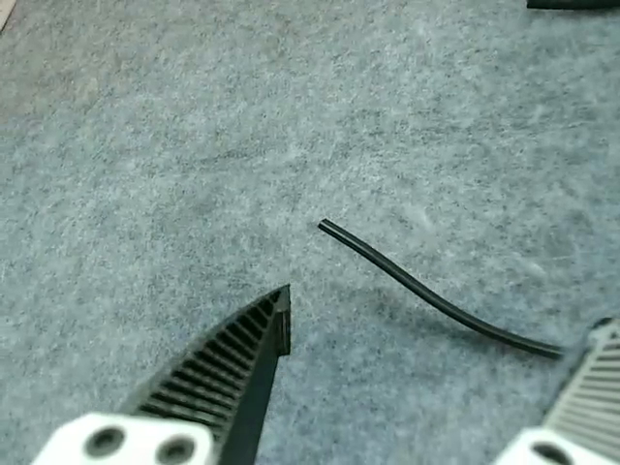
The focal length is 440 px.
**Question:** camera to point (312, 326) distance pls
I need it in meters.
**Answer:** Close to 0.161 m.

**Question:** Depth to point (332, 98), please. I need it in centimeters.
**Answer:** Depth: 19.7 cm.

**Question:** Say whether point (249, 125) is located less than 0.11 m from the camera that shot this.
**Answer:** no

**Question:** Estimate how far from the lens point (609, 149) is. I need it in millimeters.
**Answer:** 146 mm.

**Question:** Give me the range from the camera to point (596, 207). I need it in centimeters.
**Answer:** 14.1 cm from the camera.

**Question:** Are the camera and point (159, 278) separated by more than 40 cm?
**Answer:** no

